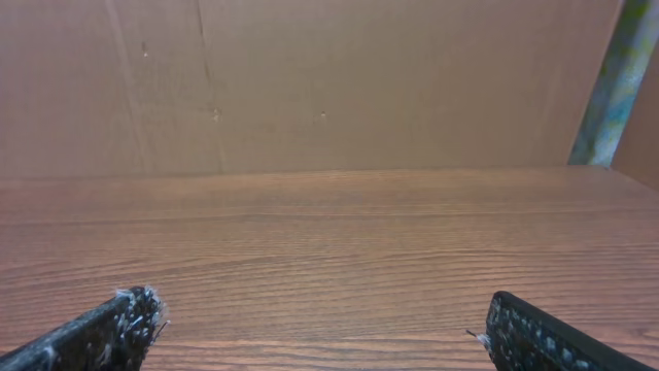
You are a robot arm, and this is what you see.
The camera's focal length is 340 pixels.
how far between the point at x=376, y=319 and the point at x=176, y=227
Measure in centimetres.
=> 31.0 cm
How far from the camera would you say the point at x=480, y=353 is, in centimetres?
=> 28.2 cm
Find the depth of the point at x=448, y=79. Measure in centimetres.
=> 57.8 cm
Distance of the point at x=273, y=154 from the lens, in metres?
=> 0.629 m
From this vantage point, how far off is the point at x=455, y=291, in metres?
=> 0.348 m
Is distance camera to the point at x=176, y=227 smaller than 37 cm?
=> no
